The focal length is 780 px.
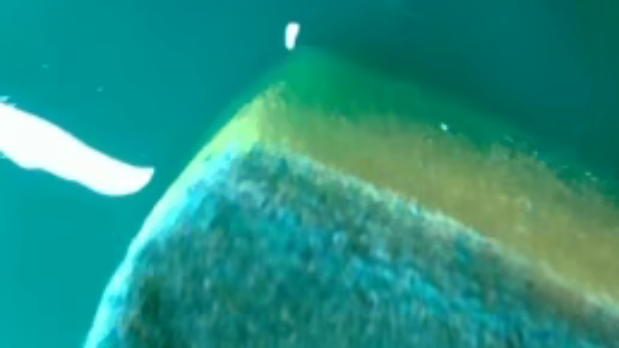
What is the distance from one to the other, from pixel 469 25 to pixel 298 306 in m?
0.031

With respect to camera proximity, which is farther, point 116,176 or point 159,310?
point 116,176

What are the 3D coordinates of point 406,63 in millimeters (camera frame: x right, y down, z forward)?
(10, -11, 75)

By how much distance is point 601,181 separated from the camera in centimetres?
7.5

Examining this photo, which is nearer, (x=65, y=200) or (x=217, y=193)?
(x=217, y=193)

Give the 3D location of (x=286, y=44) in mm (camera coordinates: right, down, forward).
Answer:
(-2, -13, 78)

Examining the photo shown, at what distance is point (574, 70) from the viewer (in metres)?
0.072

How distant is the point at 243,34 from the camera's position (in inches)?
3.08

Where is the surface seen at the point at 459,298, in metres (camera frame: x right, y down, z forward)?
(0.012, 0.010, 0.059)

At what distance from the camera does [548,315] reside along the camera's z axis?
0.189 feet

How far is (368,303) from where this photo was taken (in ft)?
0.198

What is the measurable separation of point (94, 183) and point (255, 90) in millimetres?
22

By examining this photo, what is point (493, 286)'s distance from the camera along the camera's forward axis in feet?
0.190

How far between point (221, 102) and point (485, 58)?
0.027 metres

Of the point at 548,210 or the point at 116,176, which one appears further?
the point at 116,176

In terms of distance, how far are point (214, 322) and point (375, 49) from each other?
3.0cm

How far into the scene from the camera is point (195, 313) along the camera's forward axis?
2.51 inches

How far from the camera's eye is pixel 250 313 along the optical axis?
0.063 meters

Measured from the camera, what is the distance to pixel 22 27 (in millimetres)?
83
